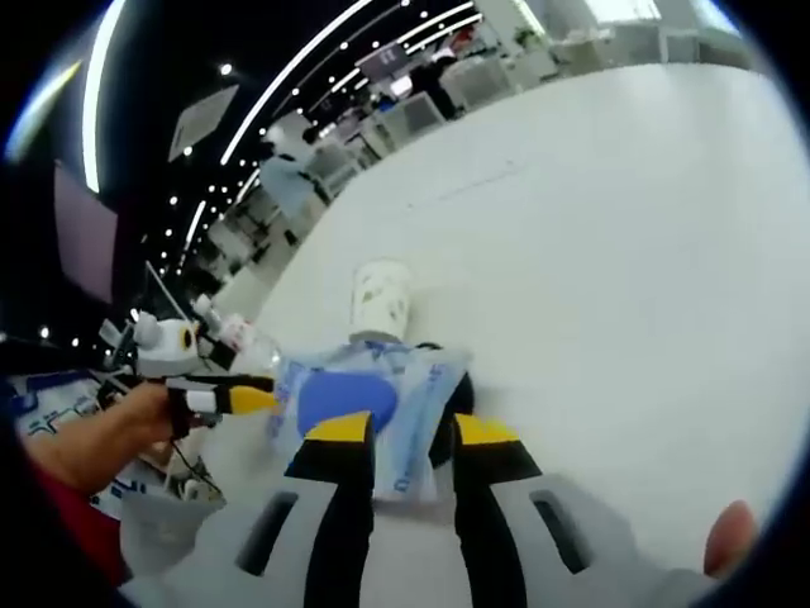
Width across the paper cup @ (381, 297), please.
Answer: Around 5.4 cm
